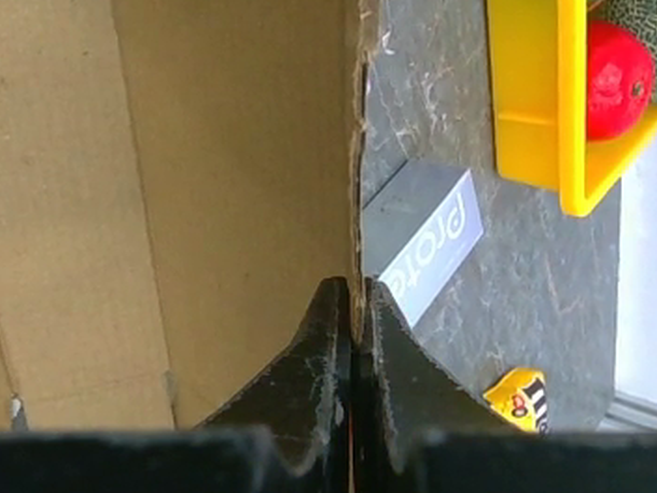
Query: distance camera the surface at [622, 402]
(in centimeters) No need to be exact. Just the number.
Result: 83
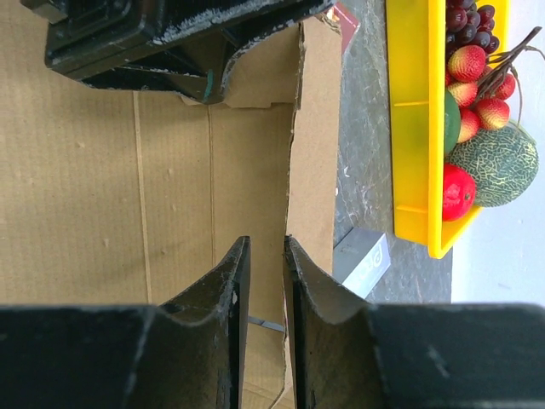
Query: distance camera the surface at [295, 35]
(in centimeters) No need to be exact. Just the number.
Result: 14
